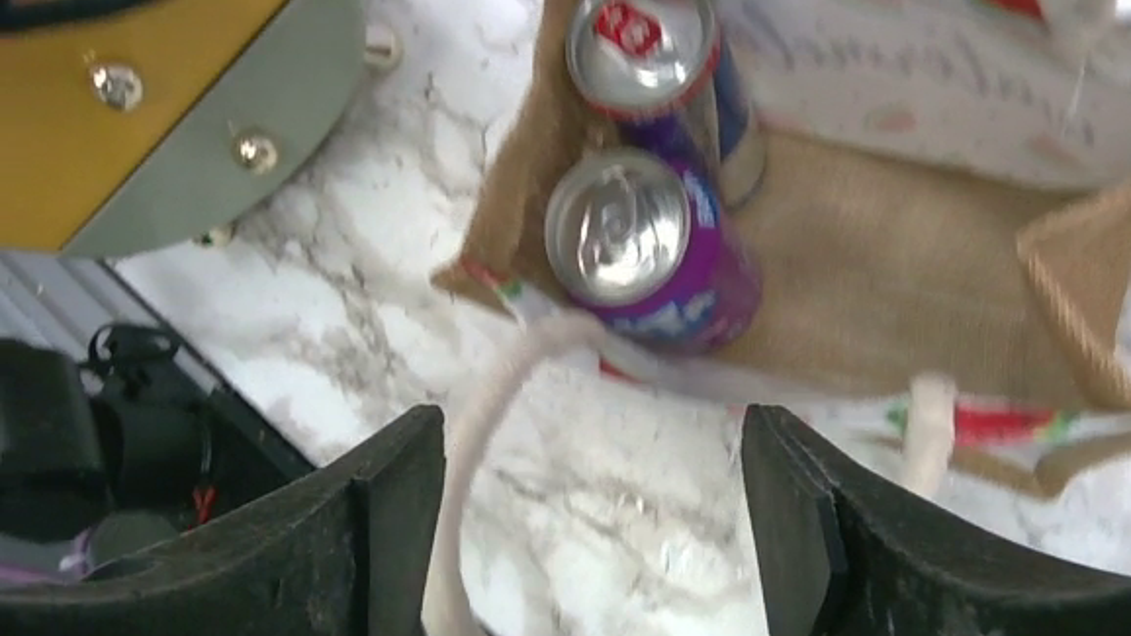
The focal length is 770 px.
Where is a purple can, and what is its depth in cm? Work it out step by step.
Position in the image: (646, 251)
Edge pixels: (572, 298), (723, 211)
Apparent span = √((723 - 572)² + (298 - 211)²) = 174 px
True span ≈ 6.2 cm
Distance = focal length × true span / apparent span = 770 × 6.2 / 174 = 27.4 cm
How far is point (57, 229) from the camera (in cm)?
37.6
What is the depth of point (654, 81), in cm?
25.2
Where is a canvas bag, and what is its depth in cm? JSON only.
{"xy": [967, 263], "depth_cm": 33.2}
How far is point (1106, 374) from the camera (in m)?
0.183
